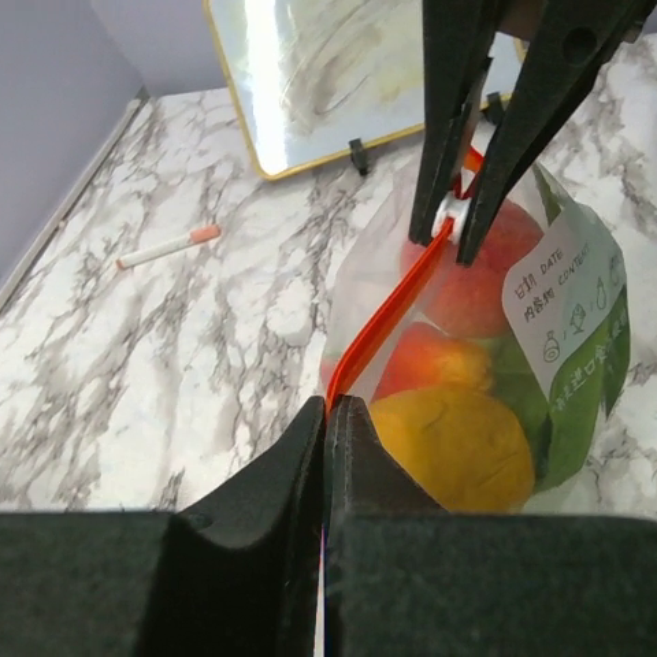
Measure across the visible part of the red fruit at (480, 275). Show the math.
True size ≈ 5.6 cm
Opposite edges: (459, 337), (507, 201)
Apparent size = √((507 - 459)² + (337 - 201)²) = 144 px
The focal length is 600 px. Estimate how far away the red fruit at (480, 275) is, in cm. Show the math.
Depth = focal length × true size / apparent size = 600 × 5.6 / 144 = 23.3 cm
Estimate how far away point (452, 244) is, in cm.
19.7
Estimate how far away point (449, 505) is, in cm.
20.9
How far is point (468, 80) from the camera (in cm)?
16.2
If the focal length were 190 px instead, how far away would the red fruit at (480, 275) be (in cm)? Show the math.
Depth = focal length × true size / apparent size = 190 × 5.6 / 144 = 7.4 cm
